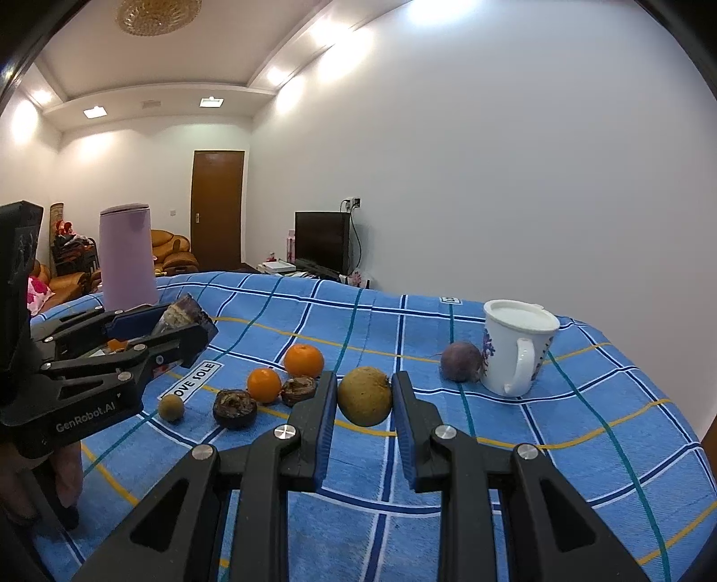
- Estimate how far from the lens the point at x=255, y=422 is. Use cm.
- 22.6 centimeters
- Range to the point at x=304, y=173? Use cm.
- 240.0 centimeters
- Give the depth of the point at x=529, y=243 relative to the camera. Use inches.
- 40.3 inches
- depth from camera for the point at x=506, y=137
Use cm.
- 97.4 centimeters
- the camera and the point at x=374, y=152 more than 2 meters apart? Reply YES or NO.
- NO
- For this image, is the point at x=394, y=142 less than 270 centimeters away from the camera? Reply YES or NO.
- YES
